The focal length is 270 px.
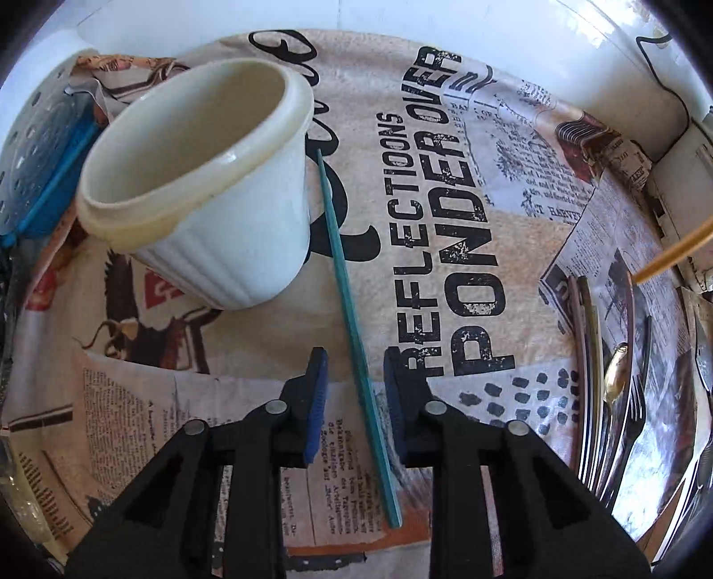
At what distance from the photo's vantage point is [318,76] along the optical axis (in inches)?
8.06

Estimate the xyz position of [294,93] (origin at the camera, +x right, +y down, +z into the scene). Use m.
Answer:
(-0.019, -0.058, 0.065)

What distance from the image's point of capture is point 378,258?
0.501ft

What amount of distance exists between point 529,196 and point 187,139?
0.240 meters

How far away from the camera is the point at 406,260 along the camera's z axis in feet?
0.505

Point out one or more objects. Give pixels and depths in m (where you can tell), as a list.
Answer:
- printed cloth [446, 223]: 0.165 m
- perforated lid [40, 147]
- teal chopstick [343, 267]: 0.149 m
- white ribbed cup [201, 178]: 0.051 m

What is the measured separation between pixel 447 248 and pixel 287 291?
9.7 cm

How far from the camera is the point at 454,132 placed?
0.676 feet

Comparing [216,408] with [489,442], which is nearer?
[489,442]

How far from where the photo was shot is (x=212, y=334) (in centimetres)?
12.9

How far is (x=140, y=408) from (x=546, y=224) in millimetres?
308

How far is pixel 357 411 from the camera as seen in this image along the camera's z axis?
12.3 centimetres

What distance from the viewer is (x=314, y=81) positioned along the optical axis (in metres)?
0.207

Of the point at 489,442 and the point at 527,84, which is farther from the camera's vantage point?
the point at 527,84

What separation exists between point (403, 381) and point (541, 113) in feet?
1.110

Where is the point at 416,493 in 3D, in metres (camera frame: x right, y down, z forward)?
(0.030, 0.106, 0.108)

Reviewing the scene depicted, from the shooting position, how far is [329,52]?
6.78 inches
